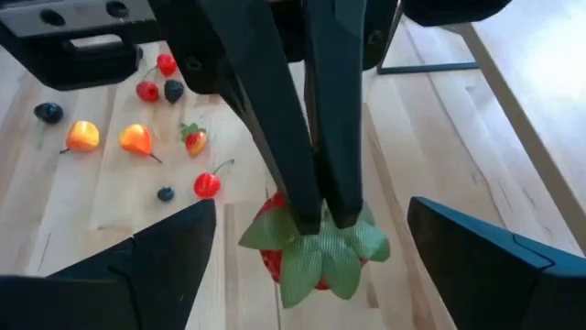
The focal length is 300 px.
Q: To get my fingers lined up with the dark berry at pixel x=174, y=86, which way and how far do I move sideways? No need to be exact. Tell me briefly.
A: About 15 cm left.
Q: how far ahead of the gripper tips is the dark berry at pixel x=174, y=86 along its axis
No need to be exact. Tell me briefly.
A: Approximately 27 cm.
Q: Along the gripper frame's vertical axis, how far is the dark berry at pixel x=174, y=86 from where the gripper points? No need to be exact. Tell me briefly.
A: 2 cm up.
